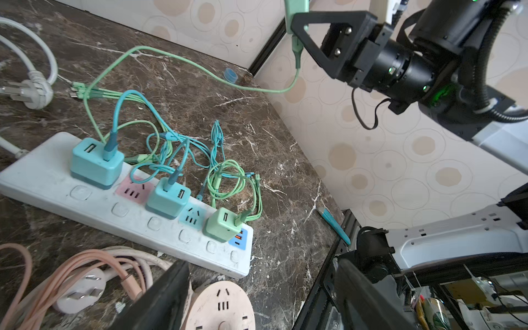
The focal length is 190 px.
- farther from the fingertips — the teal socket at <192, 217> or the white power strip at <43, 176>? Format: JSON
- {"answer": "white power strip"}
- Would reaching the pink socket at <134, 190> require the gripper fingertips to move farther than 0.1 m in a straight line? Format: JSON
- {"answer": true}
